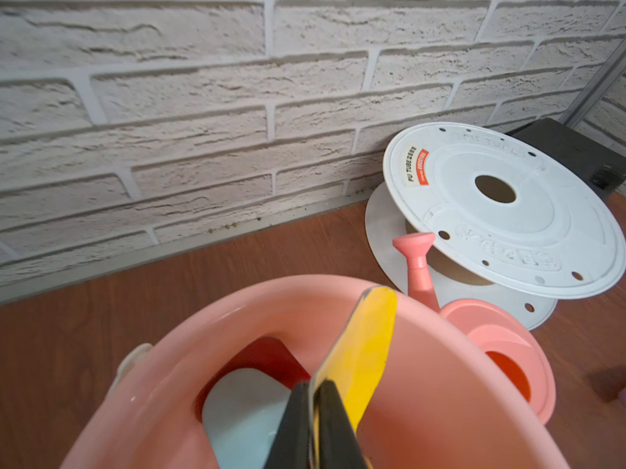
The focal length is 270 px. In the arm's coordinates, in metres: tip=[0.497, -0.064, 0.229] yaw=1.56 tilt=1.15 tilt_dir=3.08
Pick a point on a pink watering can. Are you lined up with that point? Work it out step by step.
Pink watering can: at (497, 333)
Going straight down, the gripper lands at: (293, 440)
Error right in the picture: about 0.163 m
Error up in the picture: about 0.063 m
Picture right, in the arm's axes = (cos(yaw), sin(yaw)) = (cos(1.56), sin(1.56)) = (0.011, 1.000)
Picture up, in the arm's axes = (-sin(yaw), cos(yaw)) = (-1.000, 0.011)
Move = error right * picture right + error up * picture up = 0.163 * (0.011, 1.000) + 0.063 * (-1.000, 0.011) = (-0.061, 0.164) m
New position = tip + move = (0.497, -0.064) + (-0.061, 0.164) = (0.436, 0.100) m
Length of the move = sqrt((-0.061)^2 + 0.164^2) = 0.175 m
Lined up (within 0.02 m)? 0.175 >= 0.02, so no
